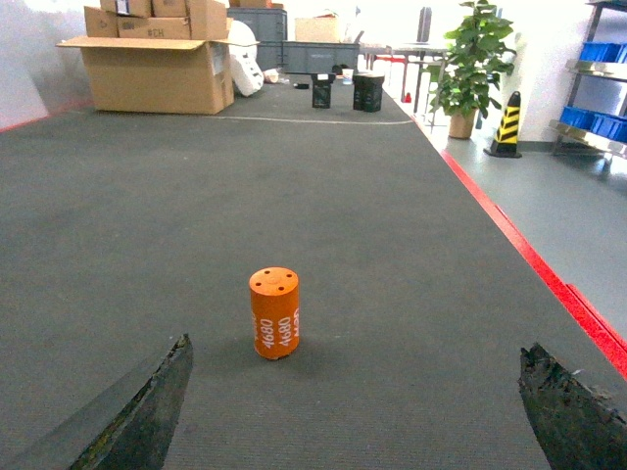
Q1. Find the distance between the point at (574,353) and the camera. (in m)
A1. Approximately 0.392 m

Q2. What is the distance between the camera and the point at (127,332)? (in m)
A2. Approximately 0.408 m

Q3. Give the depth of the point at (407,349) relative to the camera. (in m)
A3. Approximately 0.394 m

Q4. What distance is the point at (159,283) from the camera at? (in m)
A4. Approximately 0.489 m

